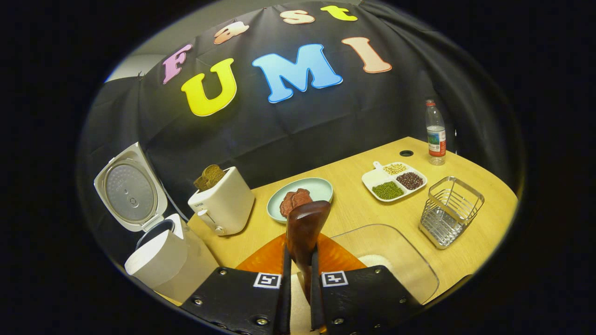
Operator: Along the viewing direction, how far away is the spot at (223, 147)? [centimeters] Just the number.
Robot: 62
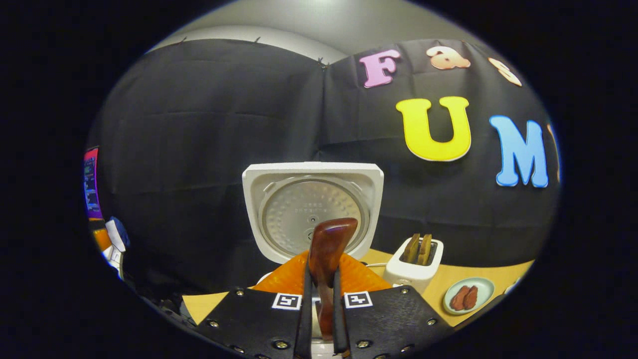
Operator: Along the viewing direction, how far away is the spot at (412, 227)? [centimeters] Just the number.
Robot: 54
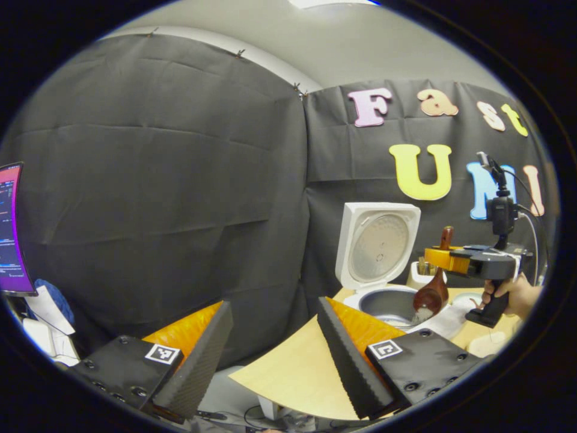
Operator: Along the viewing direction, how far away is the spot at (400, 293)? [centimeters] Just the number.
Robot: 49
